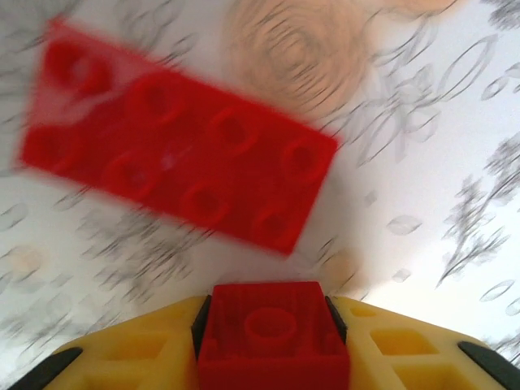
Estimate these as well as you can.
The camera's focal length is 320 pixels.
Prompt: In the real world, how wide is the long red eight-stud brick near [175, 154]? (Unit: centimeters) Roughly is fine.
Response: 3 cm

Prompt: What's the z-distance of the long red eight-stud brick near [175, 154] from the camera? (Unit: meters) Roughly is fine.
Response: 0.07 m

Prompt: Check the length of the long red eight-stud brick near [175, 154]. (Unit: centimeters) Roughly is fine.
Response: 6 cm

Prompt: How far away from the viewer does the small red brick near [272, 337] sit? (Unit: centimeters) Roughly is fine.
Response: 8 cm

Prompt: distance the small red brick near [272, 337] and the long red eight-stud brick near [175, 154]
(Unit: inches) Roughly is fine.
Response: 2 in

